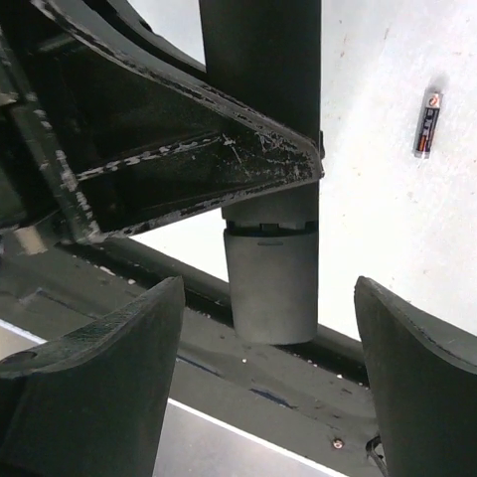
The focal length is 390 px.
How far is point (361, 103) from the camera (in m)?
0.263
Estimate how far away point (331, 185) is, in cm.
29.0
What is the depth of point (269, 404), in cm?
38.7
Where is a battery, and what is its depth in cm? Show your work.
Position in the image: (431, 104)
Endpoints: (420, 157), (434, 92)
Span in the image = sqrt((434 - 420)**2 + (157 - 92)**2) = 66 px
True span ~ 4.1 cm
Depth = focal length * true span / span in the image = 390 * 4.1 / 66 = 24.2 cm
